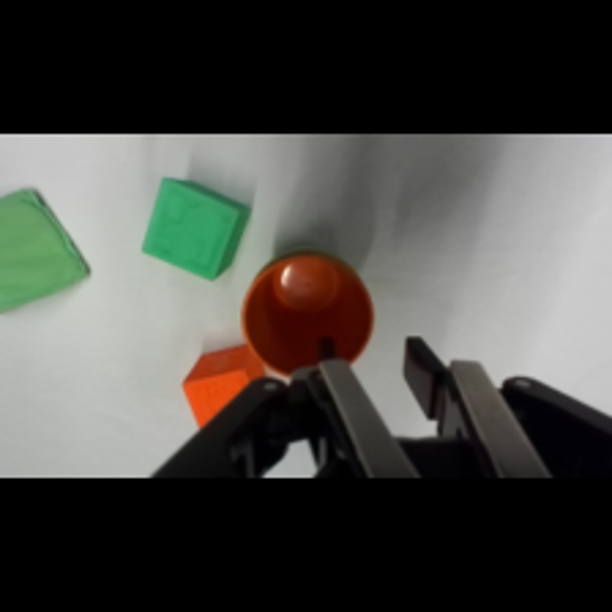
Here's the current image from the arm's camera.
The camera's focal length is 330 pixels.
1. What depth would a depth sensor at the camera report for the spot at x=501, y=192 (inches)? Roughly is fine.
11 inches
2. Estimate the distance from the camera to the spot at x=487, y=307. Use inches. Roughly is fine.
12 inches
3. Give the depth of the spot at x=200, y=392 relative to the camera. Use inches. Roughly is fine.
11 inches
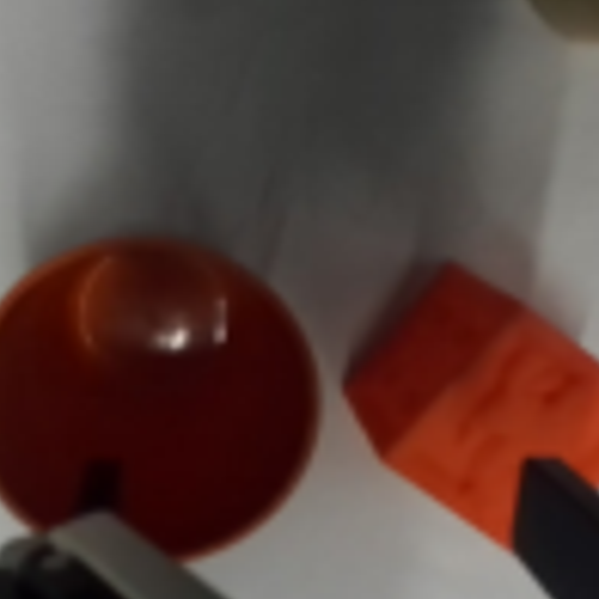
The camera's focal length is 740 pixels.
4. What depth would a depth sensor at the camera report for the spot at x=339, y=583 (inches)? Roughly is fine.
11 inches
5. Estimate the distance from the camera to the spot at x=583, y=186. Use inches. Roughly is fine.
10 inches
6. Give the depth of the spot at x=504, y=406 relative to the camera. Use inches. Roughly is fine.
8 inches
